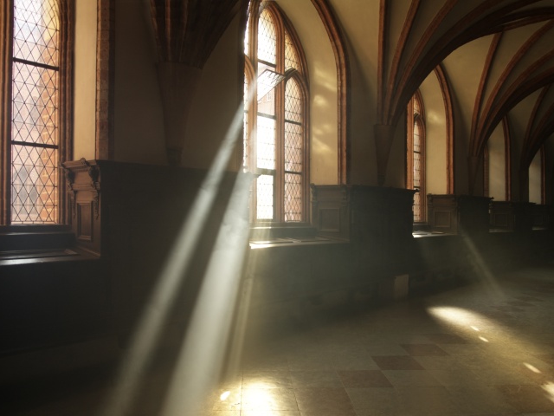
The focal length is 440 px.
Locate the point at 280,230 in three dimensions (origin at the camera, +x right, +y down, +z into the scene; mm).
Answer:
(56, 412, 7966)

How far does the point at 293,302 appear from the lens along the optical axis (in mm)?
7124

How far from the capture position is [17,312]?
13.7 ft

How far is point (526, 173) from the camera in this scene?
15260 mm

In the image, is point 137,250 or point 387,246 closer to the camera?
point 137,250

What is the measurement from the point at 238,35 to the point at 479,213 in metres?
9.31

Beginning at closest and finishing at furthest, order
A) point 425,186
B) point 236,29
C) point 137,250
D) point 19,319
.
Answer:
point 19,319
point 137,250
point 236,29
point 425,186

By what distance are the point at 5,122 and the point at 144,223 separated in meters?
1.92

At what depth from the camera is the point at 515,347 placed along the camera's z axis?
5.91m

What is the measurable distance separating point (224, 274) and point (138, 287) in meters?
1.18

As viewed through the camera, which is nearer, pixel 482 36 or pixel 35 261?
pixel 35 261

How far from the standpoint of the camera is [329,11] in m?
8.16

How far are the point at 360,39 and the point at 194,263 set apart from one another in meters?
5.51

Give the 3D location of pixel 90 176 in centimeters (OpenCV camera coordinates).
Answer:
(-196, -33, 473)

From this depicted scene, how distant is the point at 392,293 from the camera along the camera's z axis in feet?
29.5

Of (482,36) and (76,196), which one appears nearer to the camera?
(76,196)

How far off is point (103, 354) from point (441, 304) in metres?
6.31

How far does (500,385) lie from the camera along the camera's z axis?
4594 millimetres

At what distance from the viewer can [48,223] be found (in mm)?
5378

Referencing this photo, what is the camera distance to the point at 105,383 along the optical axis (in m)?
4.56

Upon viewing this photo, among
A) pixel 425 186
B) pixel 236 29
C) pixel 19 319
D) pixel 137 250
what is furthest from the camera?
pixel 425 186

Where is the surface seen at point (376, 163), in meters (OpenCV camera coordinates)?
(2.02, -0.91, 8.99)

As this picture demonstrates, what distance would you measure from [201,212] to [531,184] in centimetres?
1693
